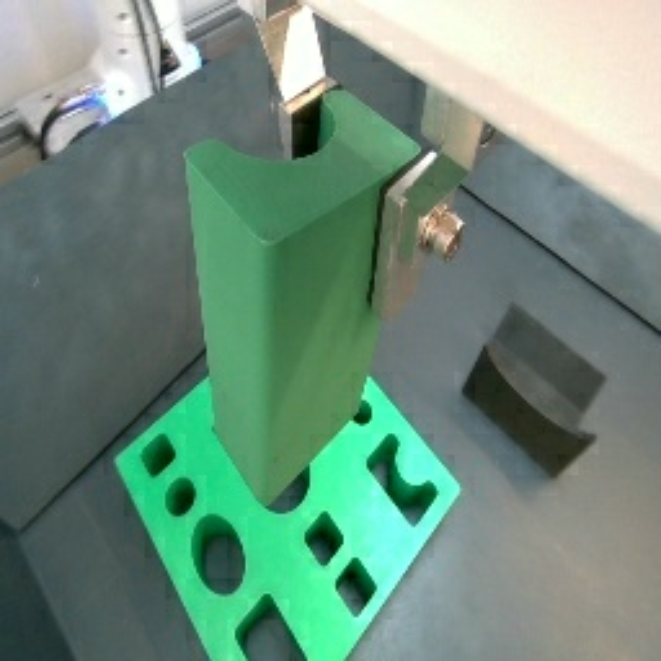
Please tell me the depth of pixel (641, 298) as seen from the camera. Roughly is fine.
That's 529 millimeters.
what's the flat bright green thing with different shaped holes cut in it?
It's a shape-sorting board with cutouts for inserting blocks.
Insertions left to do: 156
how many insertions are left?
156 insertions
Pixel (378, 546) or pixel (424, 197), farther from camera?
Pixel (378, 546) is further.
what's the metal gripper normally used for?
grasping and holding objects
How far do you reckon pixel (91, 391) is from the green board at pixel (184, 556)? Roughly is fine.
About 155 millimeters.
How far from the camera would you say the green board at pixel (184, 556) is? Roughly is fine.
Approximately 335 millimeters.
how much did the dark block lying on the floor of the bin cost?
Can't tell the dark block's price from a photo.
